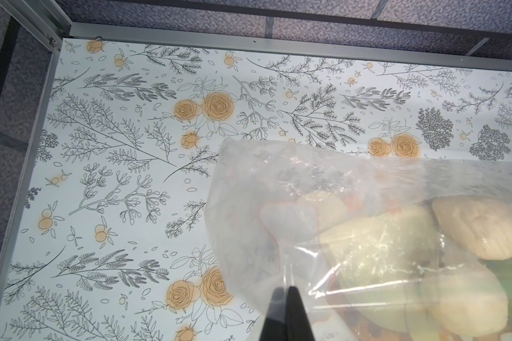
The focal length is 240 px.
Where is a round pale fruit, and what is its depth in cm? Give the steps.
Location: (480, 222)
Edges: (478, 196), (478, 256)
Apparent span = 256 - 196 = 60 px
True span ≈ 6.3 cm
Distance = focal length × true span / apparent span = 240 × 6.3 / 60 = 25.2 cm
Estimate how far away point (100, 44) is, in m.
0.31
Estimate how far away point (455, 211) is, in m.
0.25
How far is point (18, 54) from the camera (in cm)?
29.6
